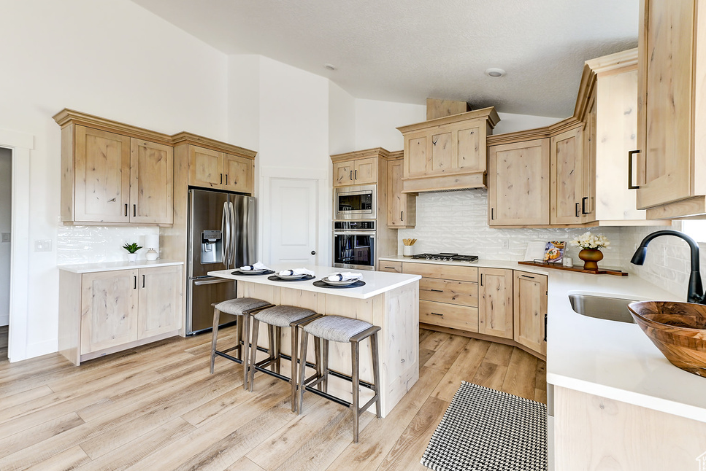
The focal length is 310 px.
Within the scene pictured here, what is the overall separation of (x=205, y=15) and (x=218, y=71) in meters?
1.00

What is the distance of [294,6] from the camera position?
9.59ft

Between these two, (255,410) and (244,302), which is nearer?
(255,410)

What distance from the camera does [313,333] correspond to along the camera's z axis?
201 cm

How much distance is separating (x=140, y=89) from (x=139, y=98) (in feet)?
0.37

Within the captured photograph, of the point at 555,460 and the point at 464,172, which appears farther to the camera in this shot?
the point at 464,172

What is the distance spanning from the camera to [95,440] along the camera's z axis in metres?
1.87

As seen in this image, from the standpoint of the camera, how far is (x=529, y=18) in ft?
7.27

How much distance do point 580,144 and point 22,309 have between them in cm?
538

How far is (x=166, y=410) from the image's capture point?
2170 millimetres

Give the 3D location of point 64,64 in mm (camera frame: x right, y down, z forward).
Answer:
(-2967, -1763, 3211)

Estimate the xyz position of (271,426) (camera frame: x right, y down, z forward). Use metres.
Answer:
(-0.52, 1.21, 2.00)

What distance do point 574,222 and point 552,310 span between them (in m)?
1.82

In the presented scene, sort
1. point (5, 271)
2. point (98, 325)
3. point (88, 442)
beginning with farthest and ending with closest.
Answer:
1. point (5, 271)
2. point (98, 325)
3. point (88, 442)

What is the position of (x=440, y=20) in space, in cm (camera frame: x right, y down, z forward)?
(70, -173, 248)

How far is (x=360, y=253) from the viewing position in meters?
4.28

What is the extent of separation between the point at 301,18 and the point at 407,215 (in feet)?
8.41

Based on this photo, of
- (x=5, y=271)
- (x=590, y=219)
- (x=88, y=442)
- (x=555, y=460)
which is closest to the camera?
(x=555, y=460)

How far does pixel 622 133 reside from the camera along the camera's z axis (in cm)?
193

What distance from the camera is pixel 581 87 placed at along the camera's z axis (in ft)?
7.49

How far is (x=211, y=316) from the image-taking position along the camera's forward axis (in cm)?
382

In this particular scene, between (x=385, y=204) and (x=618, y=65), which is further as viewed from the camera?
(x=385, y=204)

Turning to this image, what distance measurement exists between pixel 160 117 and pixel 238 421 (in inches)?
146
